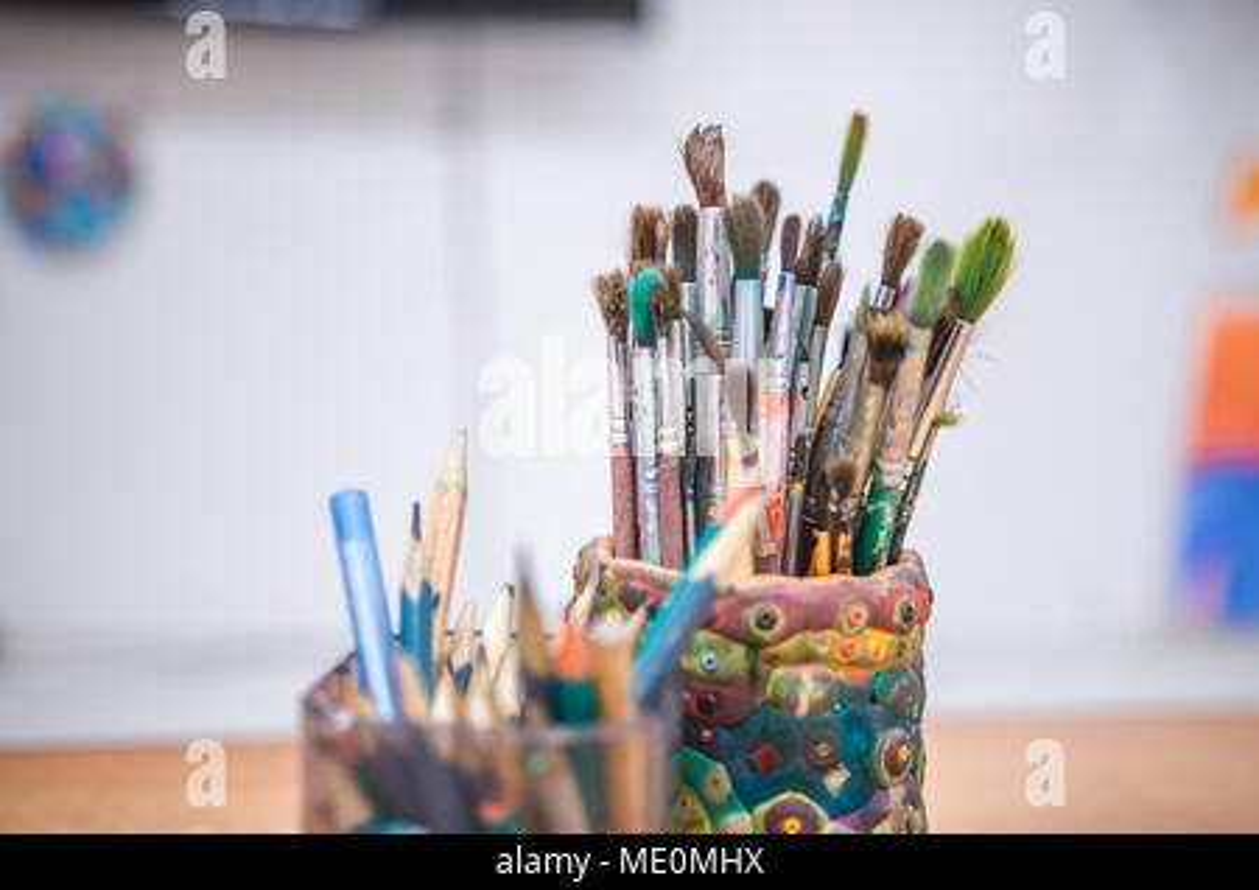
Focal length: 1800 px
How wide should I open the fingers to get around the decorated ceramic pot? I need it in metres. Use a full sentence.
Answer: To fit around the decorated ceramic pot, the fingers should spread 0.094 meters.
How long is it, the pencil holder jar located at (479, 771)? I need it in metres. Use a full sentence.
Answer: In real life, the pencil holder jar located at (479, 771) is about 0.086 meters long.
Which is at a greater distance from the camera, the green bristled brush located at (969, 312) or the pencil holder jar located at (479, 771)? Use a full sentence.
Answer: As for the green bristled brush located at (969, 312) and the pencil holder jar located at (479, 771), the farther away is the green bristled brush.
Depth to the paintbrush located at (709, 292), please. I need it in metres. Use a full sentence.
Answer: In this image, the depth of the paintbrush located at (709, 292) is roughly 0.522 meters.
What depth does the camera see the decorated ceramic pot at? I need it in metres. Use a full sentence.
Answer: In camera coordinates, the decorated ceramic pot has a depth of 0.481 meters.
